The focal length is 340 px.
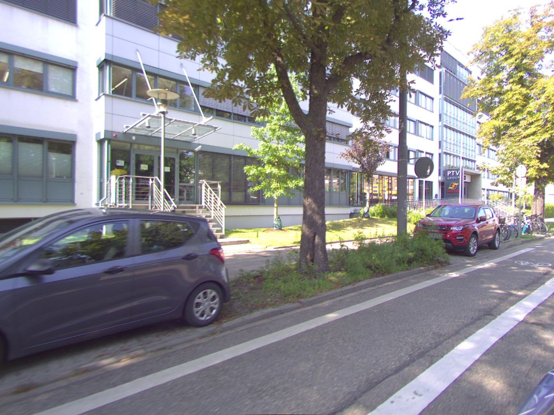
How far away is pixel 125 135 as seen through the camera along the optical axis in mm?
14407

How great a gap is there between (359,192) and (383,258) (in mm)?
21937

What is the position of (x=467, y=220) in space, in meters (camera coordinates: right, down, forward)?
(6.14, 0.41, 10.97)

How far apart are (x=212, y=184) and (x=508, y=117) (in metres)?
19.4

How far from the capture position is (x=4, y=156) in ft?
43.8

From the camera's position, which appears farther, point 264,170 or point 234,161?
point 234,161

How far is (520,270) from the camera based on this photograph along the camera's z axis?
801 centimetres

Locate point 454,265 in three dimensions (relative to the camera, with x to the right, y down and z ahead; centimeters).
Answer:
(472, 150, 909)

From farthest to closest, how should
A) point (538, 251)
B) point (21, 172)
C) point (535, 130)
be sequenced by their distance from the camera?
point (535, 130), point (21, 172), point (538, 251)

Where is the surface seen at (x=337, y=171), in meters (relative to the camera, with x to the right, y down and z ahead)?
(4.36, -2.51, 24.51)

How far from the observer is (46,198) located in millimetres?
14215

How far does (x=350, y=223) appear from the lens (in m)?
18.9

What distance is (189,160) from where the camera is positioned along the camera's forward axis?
1959cm

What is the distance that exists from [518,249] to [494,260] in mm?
3888

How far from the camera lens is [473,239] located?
10.8m

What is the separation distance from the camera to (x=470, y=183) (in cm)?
4282

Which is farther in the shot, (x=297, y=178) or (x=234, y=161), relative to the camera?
(x=297, y=178)

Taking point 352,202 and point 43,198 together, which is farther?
point 352,202

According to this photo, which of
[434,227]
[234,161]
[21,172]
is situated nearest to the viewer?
[434,227]

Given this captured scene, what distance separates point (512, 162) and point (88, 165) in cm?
2055

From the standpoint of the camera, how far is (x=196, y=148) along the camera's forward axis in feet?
53.4

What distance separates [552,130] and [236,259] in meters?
19.1

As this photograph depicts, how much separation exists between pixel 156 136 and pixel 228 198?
15.7 feet
